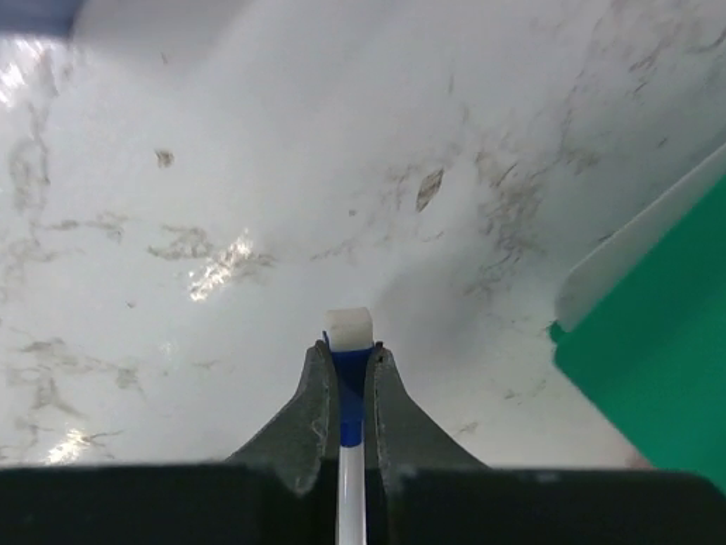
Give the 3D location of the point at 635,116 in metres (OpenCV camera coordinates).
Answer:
(0.084, -0.048, 0.170)

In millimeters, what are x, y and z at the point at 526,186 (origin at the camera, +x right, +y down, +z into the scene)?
(52, -27, 175)

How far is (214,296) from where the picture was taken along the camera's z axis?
0.591 feet

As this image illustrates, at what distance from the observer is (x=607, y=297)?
0.443 feet

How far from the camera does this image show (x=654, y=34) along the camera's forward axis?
16.3 centimetres

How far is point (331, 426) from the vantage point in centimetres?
9.3

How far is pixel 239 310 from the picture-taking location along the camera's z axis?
0.598 ft

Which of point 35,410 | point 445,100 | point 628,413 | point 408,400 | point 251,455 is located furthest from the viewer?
point 35,410

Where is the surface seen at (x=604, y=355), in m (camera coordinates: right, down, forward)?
(0.061, 0.021, 0.139)

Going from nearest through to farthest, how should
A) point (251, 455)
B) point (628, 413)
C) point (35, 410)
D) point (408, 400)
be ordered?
point (251, 455) → point (408, 400) → point (628, 413) → point (35, 410)

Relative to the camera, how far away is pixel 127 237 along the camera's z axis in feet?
0.563

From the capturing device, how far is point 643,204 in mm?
180

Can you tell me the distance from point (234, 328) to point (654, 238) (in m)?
0.128

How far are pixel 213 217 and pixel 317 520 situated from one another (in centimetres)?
13.6

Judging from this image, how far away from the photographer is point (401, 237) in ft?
0.584

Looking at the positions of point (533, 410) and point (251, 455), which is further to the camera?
point (533, 410)

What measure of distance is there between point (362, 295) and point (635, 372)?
0.085 metres

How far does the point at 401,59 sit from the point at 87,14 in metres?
0.087

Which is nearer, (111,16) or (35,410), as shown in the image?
(111,16)

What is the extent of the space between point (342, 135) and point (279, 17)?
37 mm

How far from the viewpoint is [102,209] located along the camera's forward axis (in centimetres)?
16.8

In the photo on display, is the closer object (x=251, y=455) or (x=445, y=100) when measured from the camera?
(x=251, y=455)

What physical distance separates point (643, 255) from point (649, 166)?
0.055 metres
